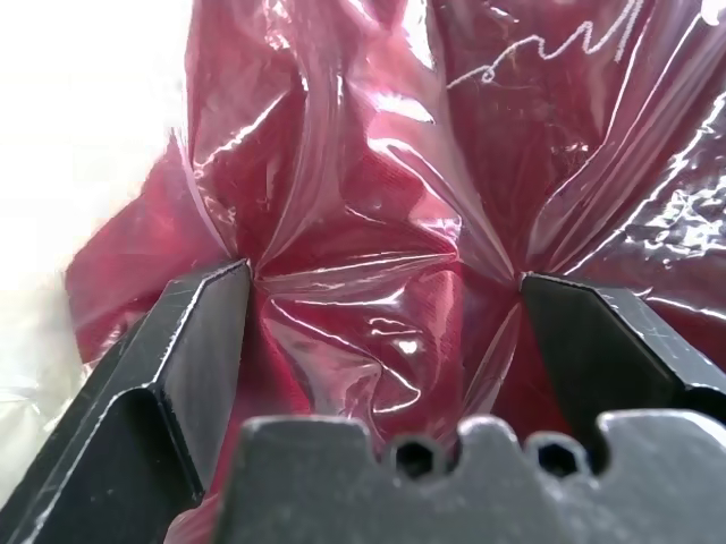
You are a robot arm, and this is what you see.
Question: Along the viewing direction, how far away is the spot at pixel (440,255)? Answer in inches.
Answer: About 4.0 inches

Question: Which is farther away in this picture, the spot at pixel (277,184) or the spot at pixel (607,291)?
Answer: The spot at pixel (277,184)

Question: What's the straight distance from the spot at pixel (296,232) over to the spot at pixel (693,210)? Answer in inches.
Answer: About 3.5 inches

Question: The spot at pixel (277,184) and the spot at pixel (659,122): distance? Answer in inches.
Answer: About 3.5 inches

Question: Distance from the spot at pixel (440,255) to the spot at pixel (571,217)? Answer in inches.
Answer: About 1.3 inches

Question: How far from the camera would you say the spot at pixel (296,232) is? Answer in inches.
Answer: About 4.1 inches

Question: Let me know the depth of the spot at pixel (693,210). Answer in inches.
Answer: About 3.9 inches

